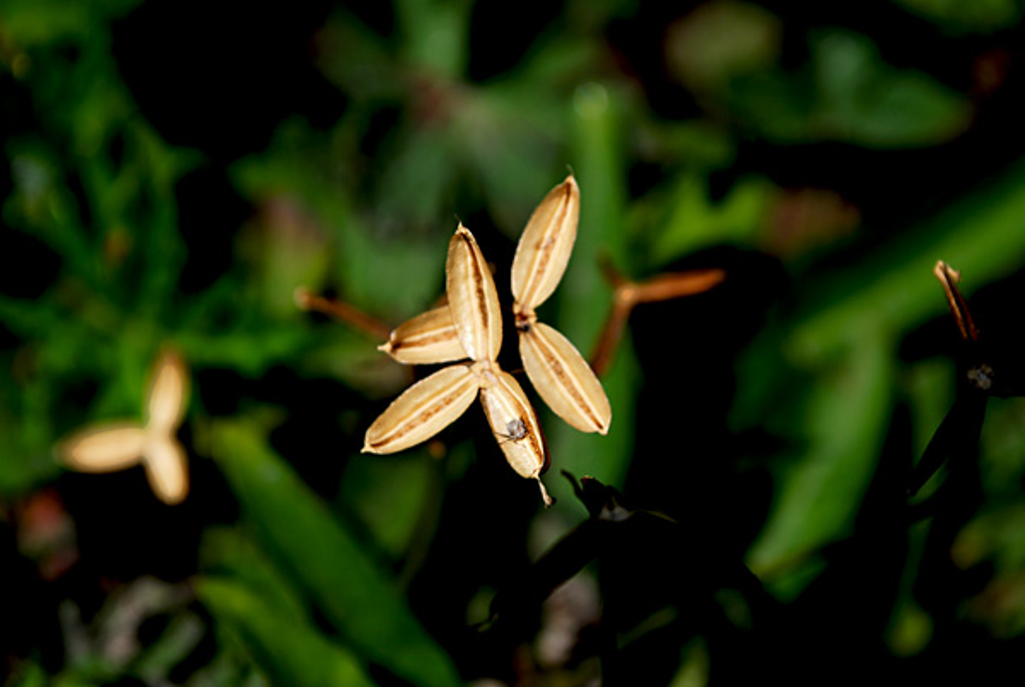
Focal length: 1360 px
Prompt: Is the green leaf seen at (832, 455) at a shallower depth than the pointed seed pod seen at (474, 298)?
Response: Nope

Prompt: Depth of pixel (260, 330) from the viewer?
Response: Somewhere near 150 millimeters.

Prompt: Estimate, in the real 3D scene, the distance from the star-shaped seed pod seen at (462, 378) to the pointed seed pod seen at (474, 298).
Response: It comes to 5 millimeters.

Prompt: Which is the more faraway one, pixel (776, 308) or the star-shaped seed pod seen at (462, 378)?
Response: Pixel (776, 308) is more distant.

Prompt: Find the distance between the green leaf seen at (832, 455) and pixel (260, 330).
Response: That's roughly 63 millimeters.

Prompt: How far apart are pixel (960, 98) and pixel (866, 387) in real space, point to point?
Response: They're about 65 millimeters apart.

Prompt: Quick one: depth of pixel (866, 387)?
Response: 137 millimeters.

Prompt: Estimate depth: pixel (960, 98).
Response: Around 184 millimeters.

